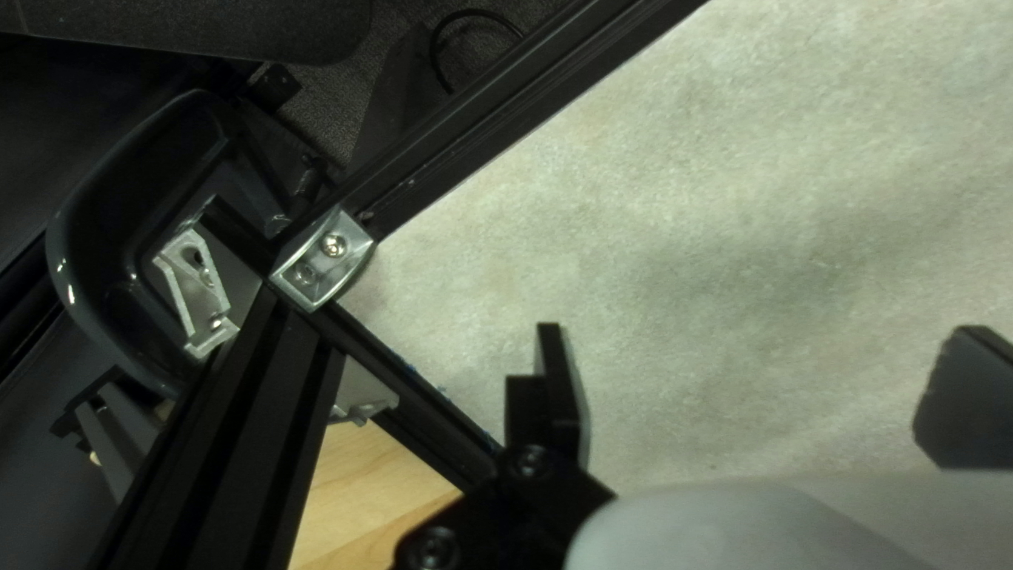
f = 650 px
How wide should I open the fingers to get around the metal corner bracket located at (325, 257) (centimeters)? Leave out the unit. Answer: 2.1
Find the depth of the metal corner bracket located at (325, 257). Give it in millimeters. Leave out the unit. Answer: 226
